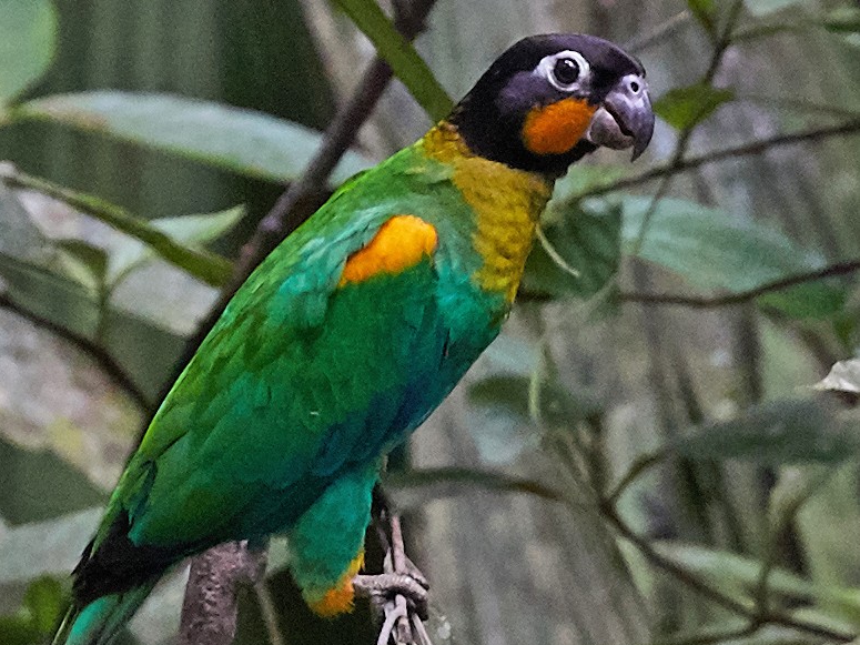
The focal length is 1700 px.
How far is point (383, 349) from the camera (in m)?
0.431
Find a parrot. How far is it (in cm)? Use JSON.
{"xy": [352, 340], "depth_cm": 43.3}
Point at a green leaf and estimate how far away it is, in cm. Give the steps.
Location: (195, 131)
Edge pixels: (26, 104), (368, 164)
Apparent span = sqrt((368 - 26)**2 + (164 - 104)**2) = 347 px
True span ~ 10.8 cm
Depth = focal length * true span / apparent span = 1700 * 10.8 / 347 = 52.9 cm
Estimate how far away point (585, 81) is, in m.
0.427
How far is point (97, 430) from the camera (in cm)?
53.6
